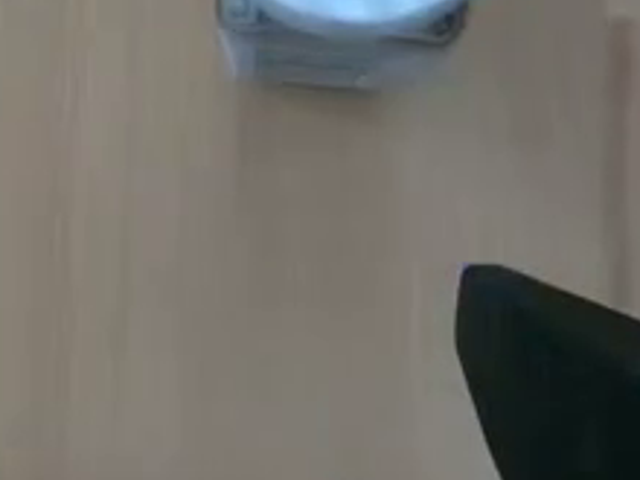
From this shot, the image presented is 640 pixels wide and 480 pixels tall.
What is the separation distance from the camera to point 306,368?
39.0 centimetres

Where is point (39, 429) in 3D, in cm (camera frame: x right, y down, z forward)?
(-11.6, 7.9, 38.4)

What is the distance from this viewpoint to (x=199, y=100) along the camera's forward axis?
0.38 metres

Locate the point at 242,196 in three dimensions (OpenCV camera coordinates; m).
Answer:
(-0.032, -0.018, 0.385)

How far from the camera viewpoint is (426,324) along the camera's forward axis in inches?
15.42

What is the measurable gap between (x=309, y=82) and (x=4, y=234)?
14.0cm

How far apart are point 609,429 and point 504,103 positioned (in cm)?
31.3

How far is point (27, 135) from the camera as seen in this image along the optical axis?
379mm

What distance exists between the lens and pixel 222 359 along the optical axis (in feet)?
1.27

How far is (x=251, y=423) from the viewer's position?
389 mm

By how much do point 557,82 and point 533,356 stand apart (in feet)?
1.02

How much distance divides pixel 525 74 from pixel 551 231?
0.202 ft

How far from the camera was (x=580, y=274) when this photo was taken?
0.39 metres

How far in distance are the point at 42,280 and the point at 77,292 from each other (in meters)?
0.02

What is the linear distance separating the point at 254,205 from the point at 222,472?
0.355 ft

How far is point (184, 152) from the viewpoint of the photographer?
38.3 cm

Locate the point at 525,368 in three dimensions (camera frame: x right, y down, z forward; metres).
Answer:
(0.019, 0.012, 0.099)

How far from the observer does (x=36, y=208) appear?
38.0cm
